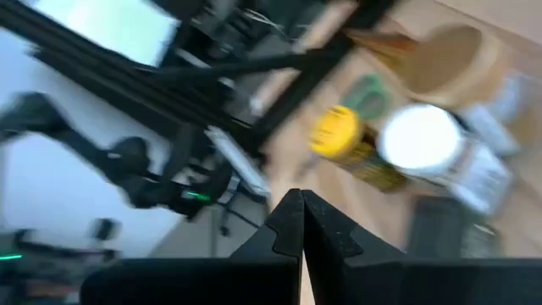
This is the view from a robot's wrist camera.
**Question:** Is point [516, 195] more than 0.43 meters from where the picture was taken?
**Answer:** no

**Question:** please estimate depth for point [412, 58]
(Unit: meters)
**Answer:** 0.20

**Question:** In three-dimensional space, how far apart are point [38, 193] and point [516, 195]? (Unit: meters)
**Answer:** 3.02

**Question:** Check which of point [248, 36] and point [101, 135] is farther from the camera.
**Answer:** point [248, 36]

